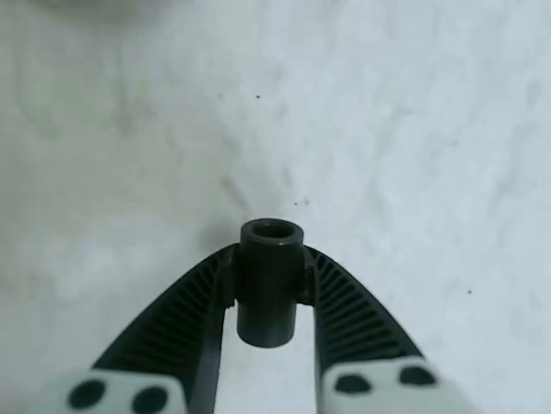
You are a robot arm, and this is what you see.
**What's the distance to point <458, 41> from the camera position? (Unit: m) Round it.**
0.14 meters

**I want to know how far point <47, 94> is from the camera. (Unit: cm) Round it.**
14 centimeters

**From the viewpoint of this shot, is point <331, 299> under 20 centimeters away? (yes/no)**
yes

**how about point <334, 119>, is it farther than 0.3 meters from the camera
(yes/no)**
no

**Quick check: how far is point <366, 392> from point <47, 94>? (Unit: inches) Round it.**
6 inches

